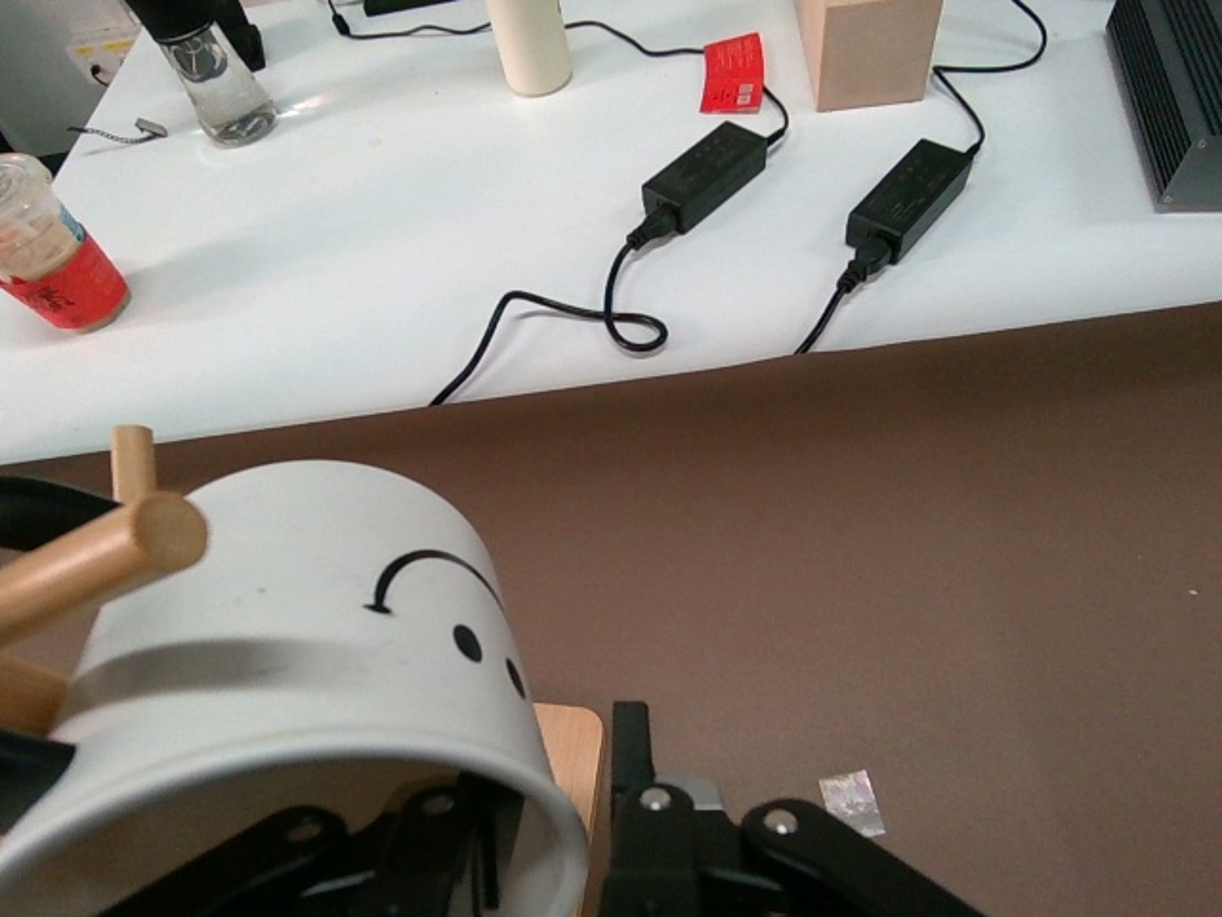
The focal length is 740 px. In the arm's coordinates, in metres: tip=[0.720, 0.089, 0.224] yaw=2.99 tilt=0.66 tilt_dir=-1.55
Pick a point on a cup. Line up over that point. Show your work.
Cup: pixel (329, 663)
Where the gripper would land: (570, 746)
Gap right in the picture ≈ -0.032 m
Gap up in the picture ≈ 0.005 m
Picture right, in the arm's axes = (cos(yaw), sin(yaw)) = (cos(2.99), sin(2.99)) = (-0.989, 0.151)
Picture up, in the arm's axes = (-sin(yaw), cos(yaw)) = (-0.151, -0.989)
Move = gap right · picture right + gap up · picture up = -0.032 · (-0.989, 0.151) + 0.005 · (-0.151, -0.989) = (0.031, -0.010) m
Goal = tip + move = (0.720, 0.089) + (0.031, -0.010) = (0.751, 0.079) m
Length of the move = √(0.031² + (-0.010)²) = 0.033 m
Lined up already (within 0.02 m)? 0.033 ≥ 0.02, so no
